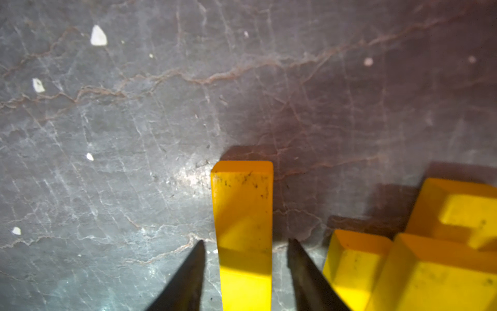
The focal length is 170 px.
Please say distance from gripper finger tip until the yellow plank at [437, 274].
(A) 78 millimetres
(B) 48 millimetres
A

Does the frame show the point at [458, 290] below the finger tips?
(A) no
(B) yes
B

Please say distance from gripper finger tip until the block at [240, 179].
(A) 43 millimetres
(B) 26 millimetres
A

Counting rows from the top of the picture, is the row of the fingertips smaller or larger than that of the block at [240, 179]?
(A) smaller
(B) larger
B

